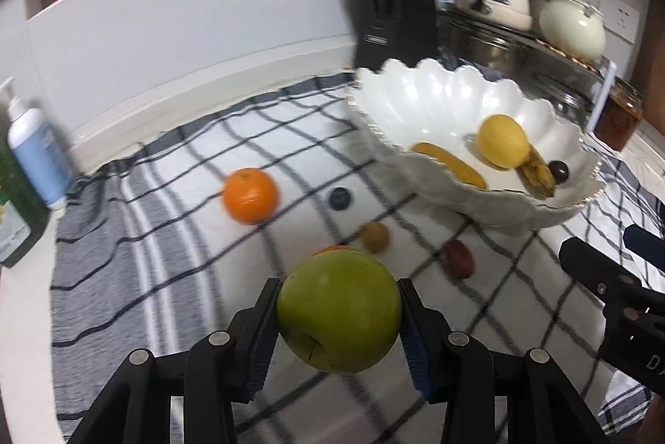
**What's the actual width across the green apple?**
4.4 cm

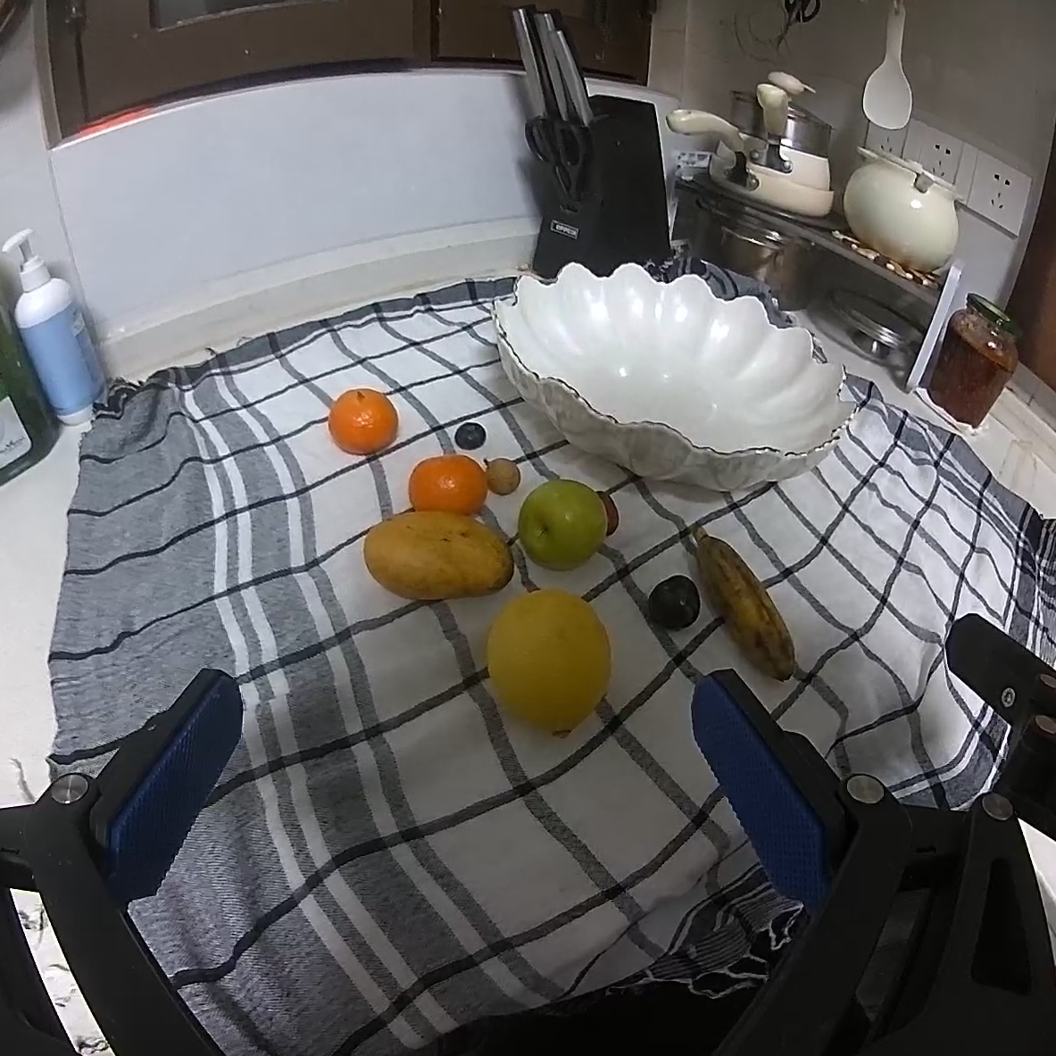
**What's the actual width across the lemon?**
5.2 cm

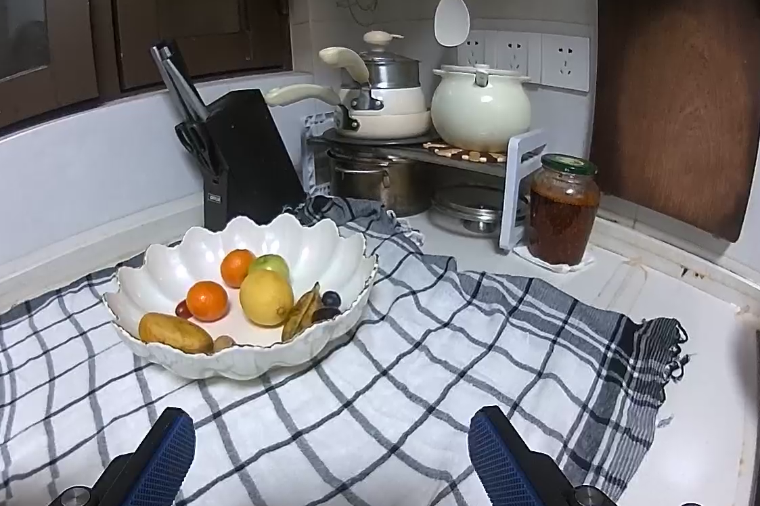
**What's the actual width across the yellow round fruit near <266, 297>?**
5.6 cm

